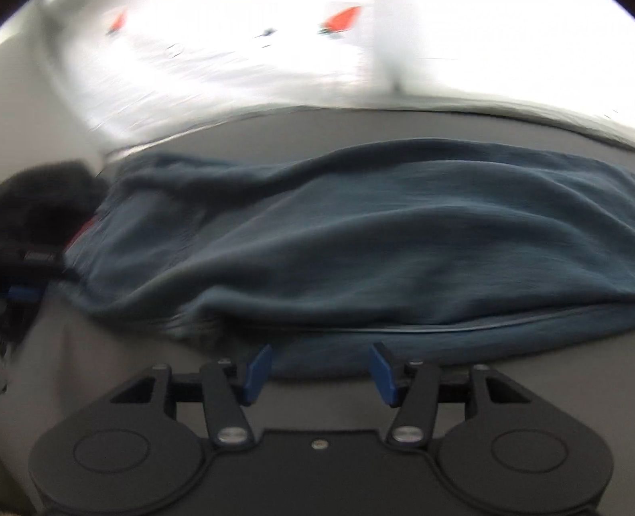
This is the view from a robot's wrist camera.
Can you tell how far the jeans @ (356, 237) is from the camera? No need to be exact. ~21 cm
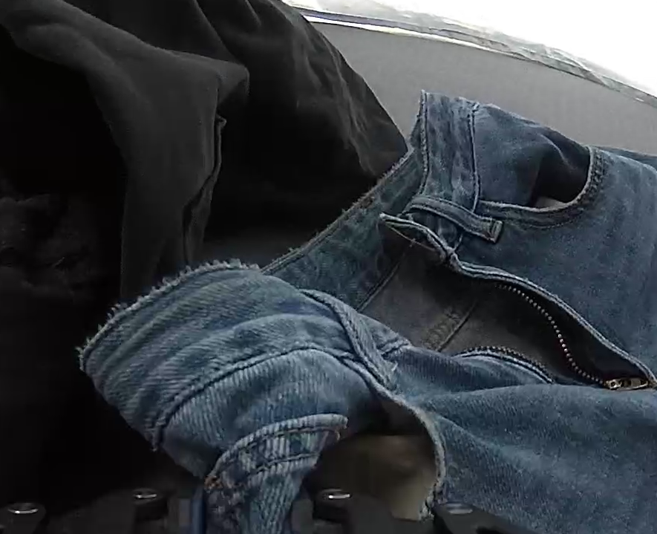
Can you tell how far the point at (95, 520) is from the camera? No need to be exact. ~8 cm
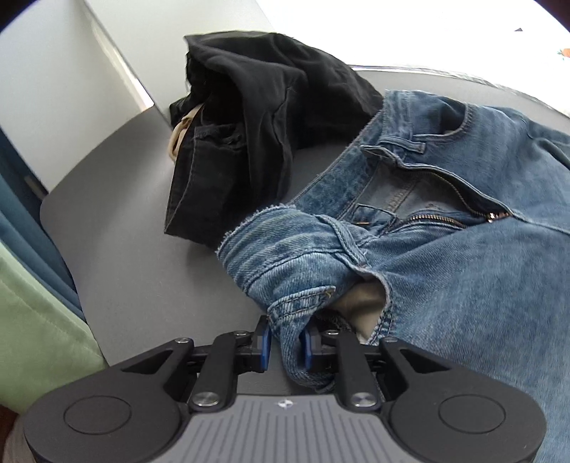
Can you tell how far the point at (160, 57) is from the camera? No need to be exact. ~37 cm
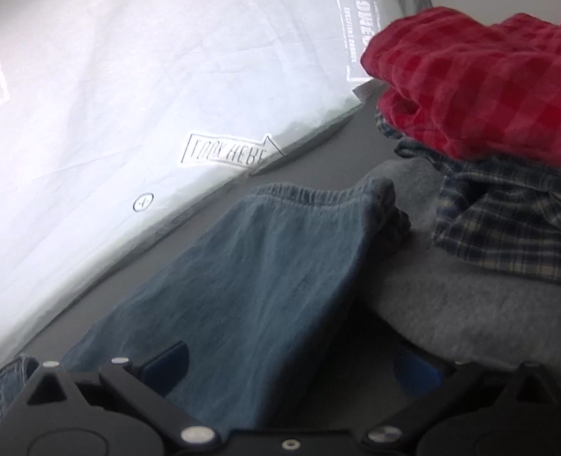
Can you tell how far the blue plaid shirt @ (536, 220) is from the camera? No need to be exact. ~10 cm
